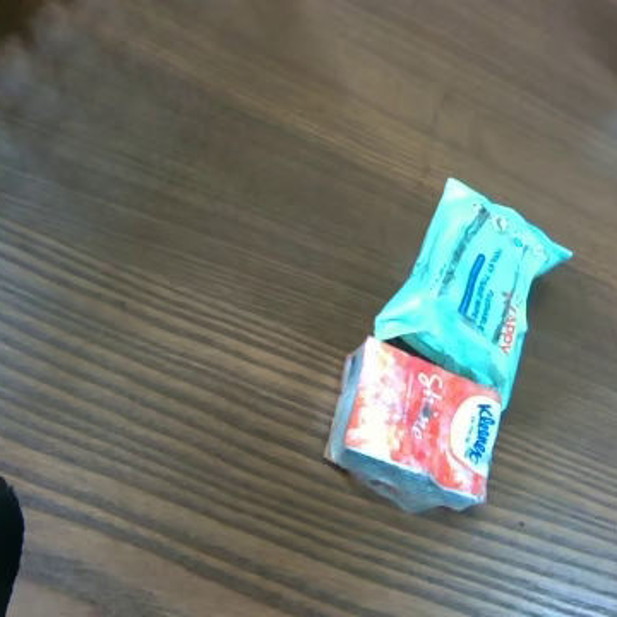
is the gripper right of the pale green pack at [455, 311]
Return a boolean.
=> False
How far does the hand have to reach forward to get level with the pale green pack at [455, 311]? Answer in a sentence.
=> Moving straight along its axis, the tool tip reaches the level of the pale green pack at [455, 311] after 17.9 centimeters.
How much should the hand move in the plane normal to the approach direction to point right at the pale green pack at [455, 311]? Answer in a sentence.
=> The alignment correction needed for the pale green pack at [455, 311] in the gripper's frame is 6.0 centimeters right and 5.1 centimeters down.
